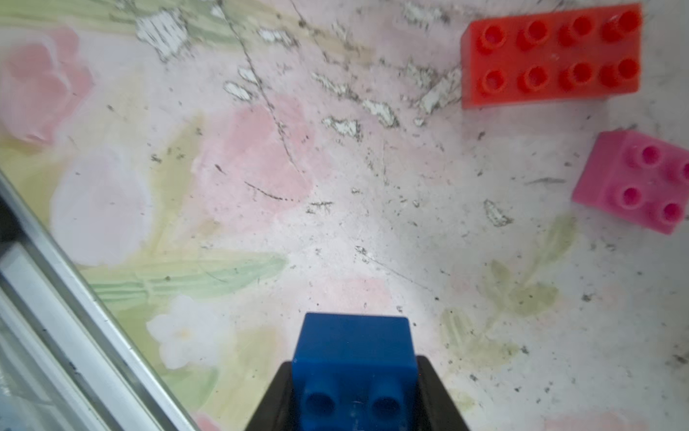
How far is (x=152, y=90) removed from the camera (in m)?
0.170

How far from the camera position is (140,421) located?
0.206m

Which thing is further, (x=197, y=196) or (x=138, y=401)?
(x=138, y=401)

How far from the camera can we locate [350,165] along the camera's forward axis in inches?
6.40

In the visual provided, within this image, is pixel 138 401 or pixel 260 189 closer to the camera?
pixel 260 189

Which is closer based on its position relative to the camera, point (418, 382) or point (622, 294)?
point (418, 382)

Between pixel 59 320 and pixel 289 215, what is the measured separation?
156 millimetres

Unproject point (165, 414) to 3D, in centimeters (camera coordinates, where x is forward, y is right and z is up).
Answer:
(20.3, -10.6, -10.9)

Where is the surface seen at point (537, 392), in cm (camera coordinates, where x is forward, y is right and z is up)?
(17.0, 9.8, -8.3)

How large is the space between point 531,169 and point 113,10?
8.79 inches

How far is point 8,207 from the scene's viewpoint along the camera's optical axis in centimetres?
19.4

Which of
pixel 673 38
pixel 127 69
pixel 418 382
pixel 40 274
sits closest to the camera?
pixel 418 382

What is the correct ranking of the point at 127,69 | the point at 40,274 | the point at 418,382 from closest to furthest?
the point at 418,382 → the point at 127,69 → the point at 40,274

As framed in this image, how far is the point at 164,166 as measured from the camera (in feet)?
0.579

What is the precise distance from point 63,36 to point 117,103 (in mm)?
45

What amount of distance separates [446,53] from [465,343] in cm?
13.3

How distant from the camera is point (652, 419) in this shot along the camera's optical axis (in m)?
0.164

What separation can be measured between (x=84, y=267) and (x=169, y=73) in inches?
4.61

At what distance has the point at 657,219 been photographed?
0.418 ft

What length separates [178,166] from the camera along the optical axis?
17.5 cm

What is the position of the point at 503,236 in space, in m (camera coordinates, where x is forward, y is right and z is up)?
(0.158, 0.078, -0.009)

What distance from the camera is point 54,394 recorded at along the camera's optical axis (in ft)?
0.685

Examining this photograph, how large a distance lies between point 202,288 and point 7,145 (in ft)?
0.449
